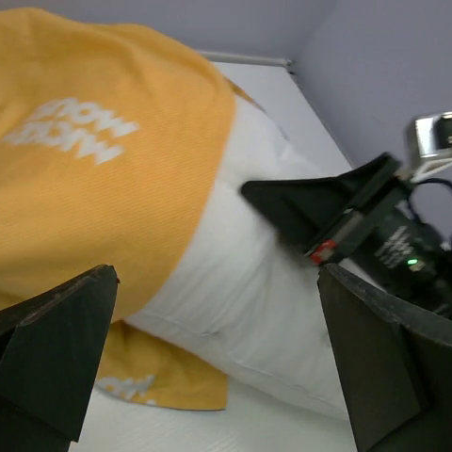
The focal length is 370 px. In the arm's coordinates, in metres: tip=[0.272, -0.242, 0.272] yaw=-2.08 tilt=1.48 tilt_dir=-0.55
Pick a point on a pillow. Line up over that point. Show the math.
Pillow: pixel (239, 305)
Going straight down, the gripper lands at: (109, 380)
Gap right in the picture ≈ 0.072 m
Gap up in the picture ≈ 0.041 m
Picture right, in the arm's axes = (cos(yaw), sin(yaw)) = (cos(-2.08), sin(-2.08)) = (-0.487, -0.873)
Picture up, in the arm's axes = (-sin(yaw), cos(yaw)) = (0.873, -0.487)
Move = gap right × picture right + gap up × picture up = 0.072 × (-0.487, -0.873) + 0.041 × (0.873, -0.487) = (0.001, -0.083) m
New position = tip + move = (0.272, -0.242) + (0.001, -0.083) = (0.273, -0.325) m
Length of the move = √(0.001² + (-0.083)²) = 0.083 m
Lined up to begin with (within 0.02 m)? 0.083 ≥ 0.02, so no
